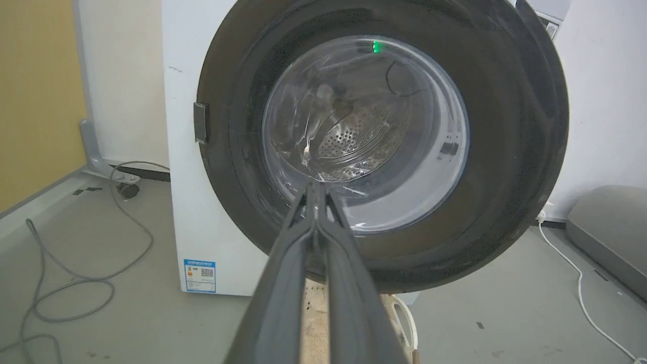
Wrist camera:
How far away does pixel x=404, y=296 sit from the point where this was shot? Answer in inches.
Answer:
~26.5 inches.
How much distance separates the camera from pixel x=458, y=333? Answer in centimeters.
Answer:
~67.7 centimeters.
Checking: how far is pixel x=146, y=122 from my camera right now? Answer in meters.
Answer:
~0.938 meters.
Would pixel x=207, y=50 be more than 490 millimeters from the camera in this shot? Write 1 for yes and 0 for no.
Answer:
0
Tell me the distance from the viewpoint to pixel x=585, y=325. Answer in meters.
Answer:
~0.759 meters.
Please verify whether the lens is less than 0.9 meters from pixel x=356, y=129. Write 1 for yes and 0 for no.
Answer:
1
